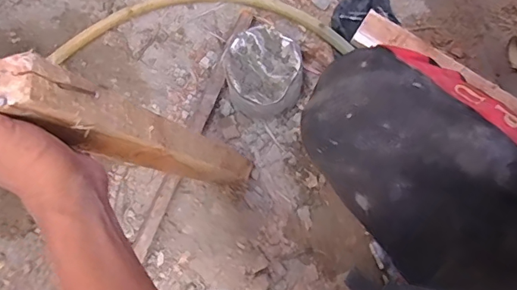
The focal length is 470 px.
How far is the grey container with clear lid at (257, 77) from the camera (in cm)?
71.9
